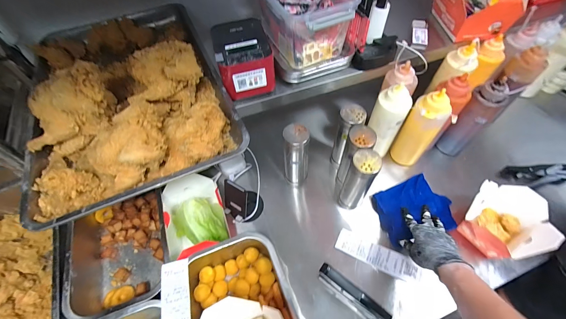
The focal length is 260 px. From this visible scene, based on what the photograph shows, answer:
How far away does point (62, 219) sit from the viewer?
0.424 meters

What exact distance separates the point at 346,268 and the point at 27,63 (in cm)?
88.7

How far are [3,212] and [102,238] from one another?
0.940ft

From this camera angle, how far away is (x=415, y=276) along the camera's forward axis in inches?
23.95

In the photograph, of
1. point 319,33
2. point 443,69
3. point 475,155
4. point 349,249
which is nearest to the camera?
point 319,33

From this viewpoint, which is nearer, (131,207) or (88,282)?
(88,282)

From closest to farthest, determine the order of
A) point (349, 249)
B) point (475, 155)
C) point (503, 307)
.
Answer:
point (503, 307) < point (349, 249) < point (475, 155)

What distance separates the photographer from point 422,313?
0.621 metres

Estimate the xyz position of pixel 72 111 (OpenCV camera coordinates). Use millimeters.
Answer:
(-373, -85, 465)

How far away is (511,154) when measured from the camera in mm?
844

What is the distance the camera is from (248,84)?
57.5 centimetres

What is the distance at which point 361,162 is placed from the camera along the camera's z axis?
55.0 centimetres

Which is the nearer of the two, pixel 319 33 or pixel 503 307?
pixel 503 307

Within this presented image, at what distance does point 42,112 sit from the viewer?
18.55 inches

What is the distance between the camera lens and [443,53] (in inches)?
28.69

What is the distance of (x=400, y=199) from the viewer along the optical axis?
0.704 metres

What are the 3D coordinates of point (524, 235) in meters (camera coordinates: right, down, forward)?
(0.555, 0.175, 0.604)

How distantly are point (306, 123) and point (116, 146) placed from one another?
2.284 ft

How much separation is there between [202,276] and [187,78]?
42.9cm

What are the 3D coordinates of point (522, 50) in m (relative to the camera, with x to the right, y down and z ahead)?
(0.658, -0.299, 0.723)

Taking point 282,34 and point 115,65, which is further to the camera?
point 115,65

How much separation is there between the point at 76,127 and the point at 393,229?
2.353 feet

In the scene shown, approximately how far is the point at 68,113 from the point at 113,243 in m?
0.364
